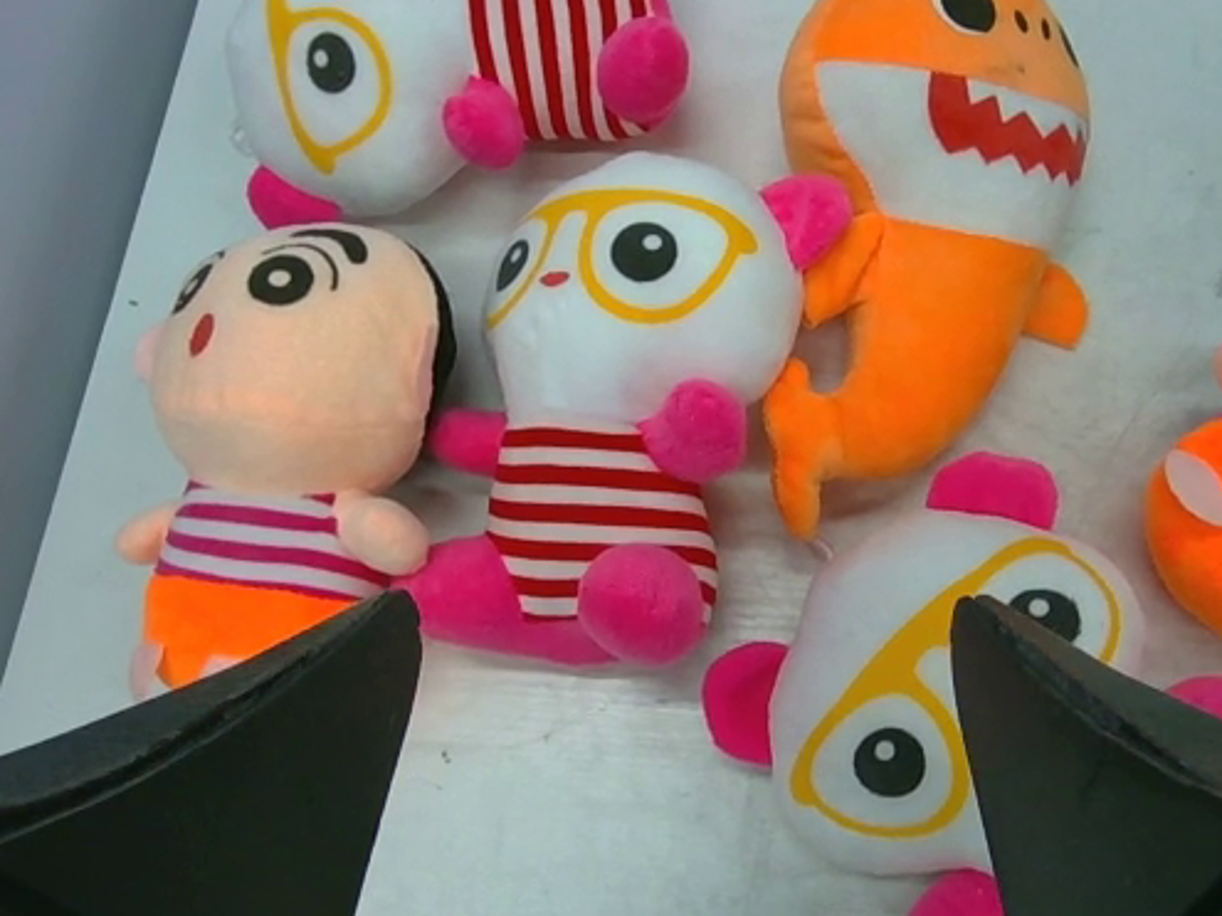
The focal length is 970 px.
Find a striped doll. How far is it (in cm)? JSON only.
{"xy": [393, 65], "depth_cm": 36.3}
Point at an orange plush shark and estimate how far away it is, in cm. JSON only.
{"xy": [931, 82], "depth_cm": 32.1}
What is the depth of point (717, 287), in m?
0.31
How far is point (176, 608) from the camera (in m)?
0.32
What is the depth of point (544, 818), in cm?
35.0
